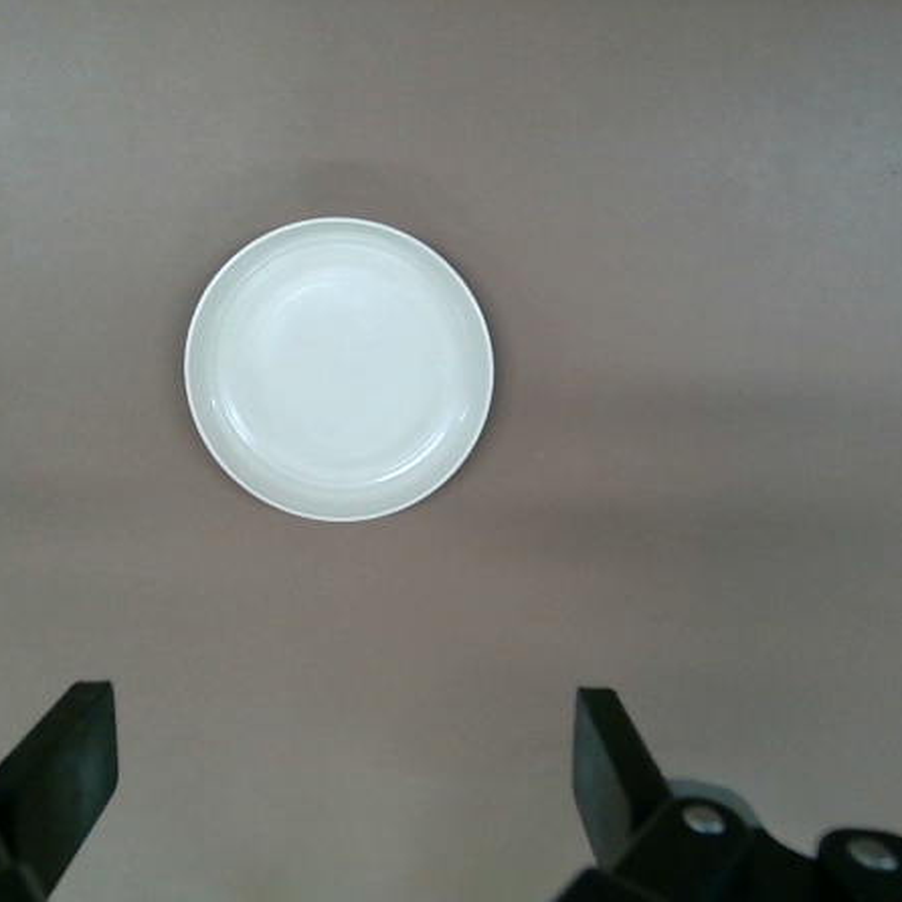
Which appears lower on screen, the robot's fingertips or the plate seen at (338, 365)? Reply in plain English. The robot's fingertips are lower in the image.
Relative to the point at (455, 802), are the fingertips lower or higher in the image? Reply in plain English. The fingertips are higher in the image.
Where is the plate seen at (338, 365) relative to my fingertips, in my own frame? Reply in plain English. Estimate: 0.029 metres left, 0.054 metres up and 0.367 metres forward.
